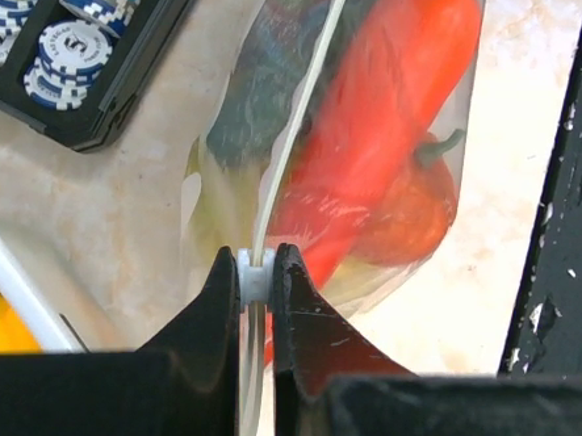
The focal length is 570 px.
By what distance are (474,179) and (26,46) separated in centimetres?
28.2

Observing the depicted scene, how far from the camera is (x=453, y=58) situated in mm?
192

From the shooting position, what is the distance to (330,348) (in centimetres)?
8.5

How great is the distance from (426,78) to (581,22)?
9.66 inches

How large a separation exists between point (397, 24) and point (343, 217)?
0.065 metres

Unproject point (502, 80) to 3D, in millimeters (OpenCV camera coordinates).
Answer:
(136, -89, 369)

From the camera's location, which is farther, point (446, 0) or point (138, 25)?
point (138, 25)

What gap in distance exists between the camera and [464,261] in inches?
14.36

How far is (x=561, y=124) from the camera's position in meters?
0.369

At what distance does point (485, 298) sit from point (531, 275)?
1.28 inches

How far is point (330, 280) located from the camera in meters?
0.201

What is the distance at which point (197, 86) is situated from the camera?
36.2cm

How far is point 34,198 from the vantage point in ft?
1.173

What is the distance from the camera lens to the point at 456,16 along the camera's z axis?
18.8 centimetres

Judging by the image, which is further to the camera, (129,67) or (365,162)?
(129,67)

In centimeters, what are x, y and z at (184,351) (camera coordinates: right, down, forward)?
(-1.5, 1.9, 8.2)

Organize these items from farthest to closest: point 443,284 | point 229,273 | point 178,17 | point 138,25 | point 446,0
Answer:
point 443,284 → point 178,17 → point 138,25 → point 446,0 → point 229,273
